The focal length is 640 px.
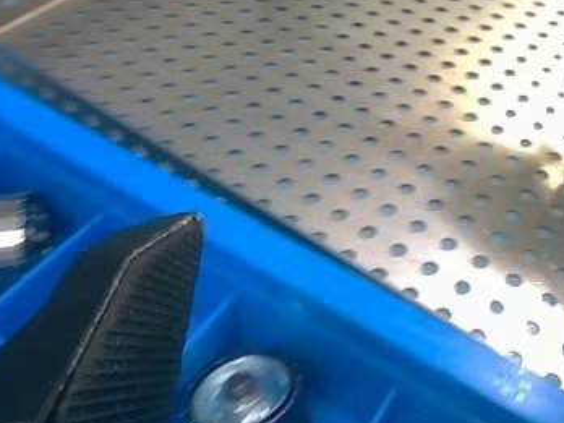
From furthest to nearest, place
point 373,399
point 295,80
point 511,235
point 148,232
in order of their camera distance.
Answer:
point 295,80 → point 511,235 → point 373,399 → point 148,232

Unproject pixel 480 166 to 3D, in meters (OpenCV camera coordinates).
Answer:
(0.091, -0.021, 0.285)

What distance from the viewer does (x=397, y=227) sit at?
0.866 ft

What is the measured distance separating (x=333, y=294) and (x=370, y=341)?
16 mm

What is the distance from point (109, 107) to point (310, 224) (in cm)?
12.6

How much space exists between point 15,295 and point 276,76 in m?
0.180

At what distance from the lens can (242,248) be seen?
190mm

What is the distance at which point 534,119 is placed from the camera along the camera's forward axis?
0.996ft

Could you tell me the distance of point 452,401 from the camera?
0.542 ft

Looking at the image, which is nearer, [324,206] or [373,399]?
[373,399]

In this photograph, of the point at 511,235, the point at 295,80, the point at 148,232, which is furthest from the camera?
the point at 295,80

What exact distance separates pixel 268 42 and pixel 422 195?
13.9 centimetres

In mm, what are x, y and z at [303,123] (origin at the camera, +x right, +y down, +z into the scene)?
(11, -43, 311)

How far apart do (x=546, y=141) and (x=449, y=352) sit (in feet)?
0.551

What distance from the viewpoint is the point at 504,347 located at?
22.5 centimetres

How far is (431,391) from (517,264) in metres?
0.098

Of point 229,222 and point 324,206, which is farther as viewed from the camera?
point 324,206

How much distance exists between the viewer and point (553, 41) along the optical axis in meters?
0.346

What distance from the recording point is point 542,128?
11.81 inches

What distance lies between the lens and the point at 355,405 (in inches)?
7.72

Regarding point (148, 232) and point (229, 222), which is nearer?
point (148, 232)

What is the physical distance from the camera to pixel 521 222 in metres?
0.259

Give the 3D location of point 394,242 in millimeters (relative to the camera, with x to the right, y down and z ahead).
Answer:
(46, 13, 259)
